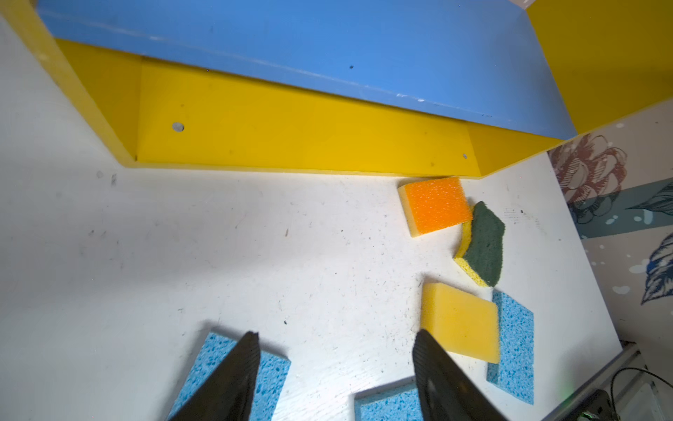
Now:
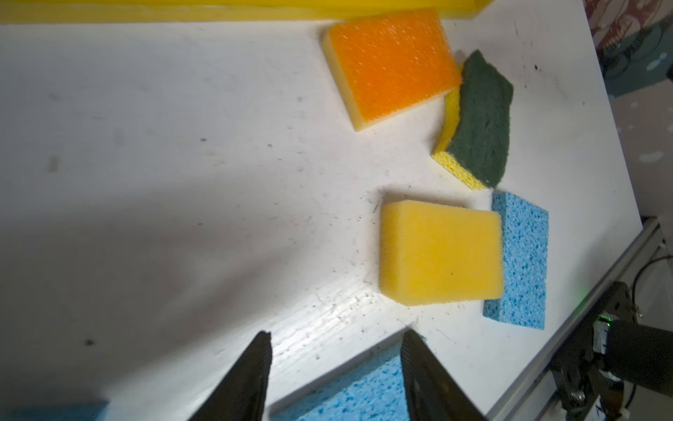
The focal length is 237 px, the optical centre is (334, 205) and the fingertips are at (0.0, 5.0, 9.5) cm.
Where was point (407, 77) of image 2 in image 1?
[442, 212]
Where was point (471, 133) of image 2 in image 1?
[478, 249]
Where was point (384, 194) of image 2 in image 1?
[425, 277]
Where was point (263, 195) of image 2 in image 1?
[364, 264]
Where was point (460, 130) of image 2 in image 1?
[471, 246]
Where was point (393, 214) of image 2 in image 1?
[431, 289]
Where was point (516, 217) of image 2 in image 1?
[509, 311]
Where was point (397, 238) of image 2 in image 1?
[433, 305]
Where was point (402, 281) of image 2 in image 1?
[435, 333]
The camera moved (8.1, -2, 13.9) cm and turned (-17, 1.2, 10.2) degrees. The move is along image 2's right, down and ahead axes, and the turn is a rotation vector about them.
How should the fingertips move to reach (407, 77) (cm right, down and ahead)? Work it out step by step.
Same point in image 1: (442, 212)
Lens distortion: small, but non-square pixels can throw off triangulation
Estimated depth ≈ 19.2 cm
Right of the camera ≈ 5.9 cm
Down from the camera ≈ -9.8 cm
From the fingertips = (right, down, depth) - fingertips = (5.9, -9.8, 19.2) - (0.0, 5.0, 9.5) = (5.9, -14.8, 9.7) cm
Between the fingers? no
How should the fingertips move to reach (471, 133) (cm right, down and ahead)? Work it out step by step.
Same point in image 1: (478, 249)
Lens distortion: small, but non-square pixels can throw off triangulation
Estimated depth ≈ 21.2 cm
Right of the camera ≈ 12.3 cm
Down from the camera ≈ -6.0 cm
From the fingertips = (right, down, depth) - fingertips = (12.3, -6.0, 21.2) - (0.0, 5.0, 9.5) = (12.3, -11.0, 11.7) cm
Between the fingers? no
